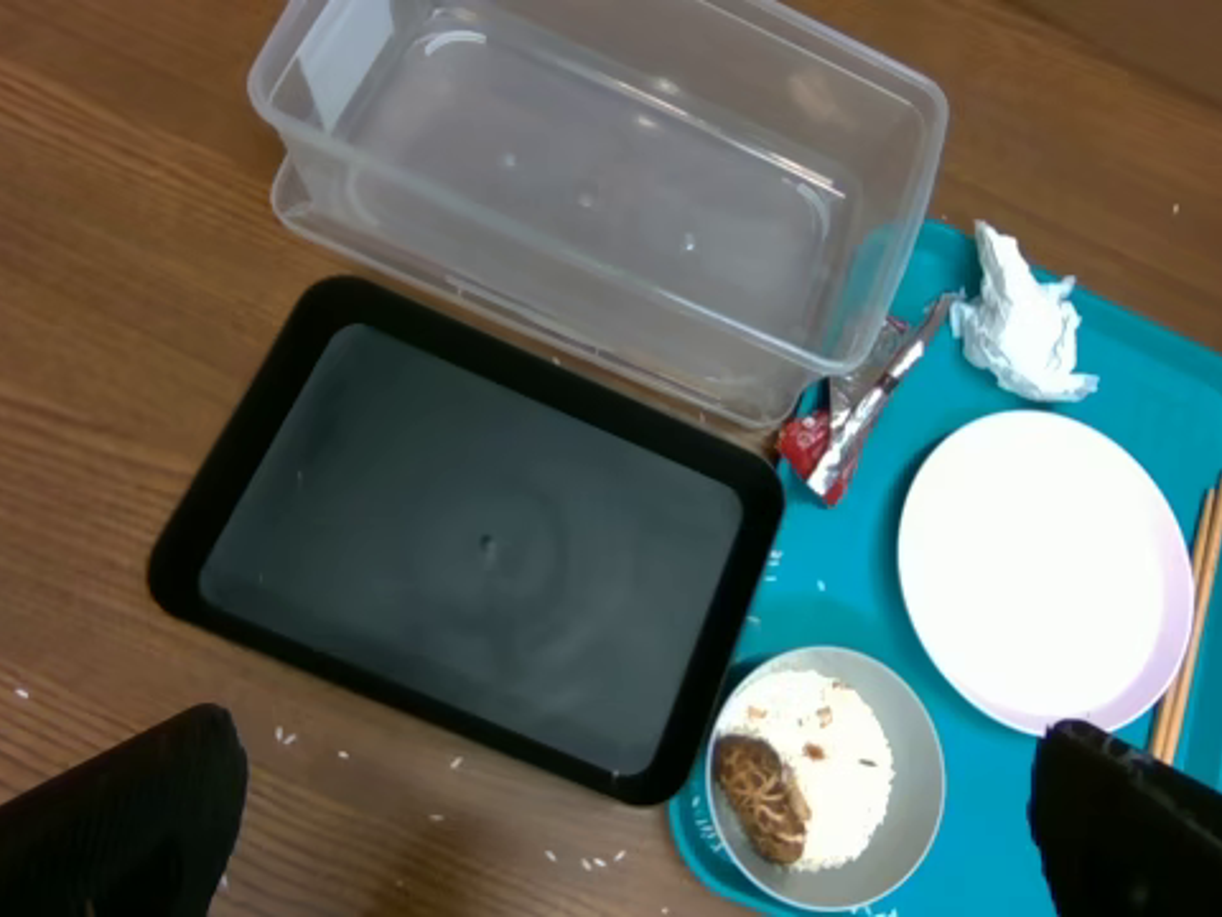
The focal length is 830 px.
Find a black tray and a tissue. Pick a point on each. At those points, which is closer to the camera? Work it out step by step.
Black tray: at (462, 531), depth ≈ 43.1 cm
Tissue: at (1014, 327), depth ≈ 48.6 cm
Depths: 43.1 < 48.6
Closer to the camera: black tray
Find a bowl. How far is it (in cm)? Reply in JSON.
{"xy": [912, 831], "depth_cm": 41.3}
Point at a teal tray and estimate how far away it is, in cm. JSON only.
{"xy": [1179, 406], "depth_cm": 53.7}
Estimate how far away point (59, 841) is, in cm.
6.6
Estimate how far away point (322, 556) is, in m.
0.416
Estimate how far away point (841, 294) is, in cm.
48.0
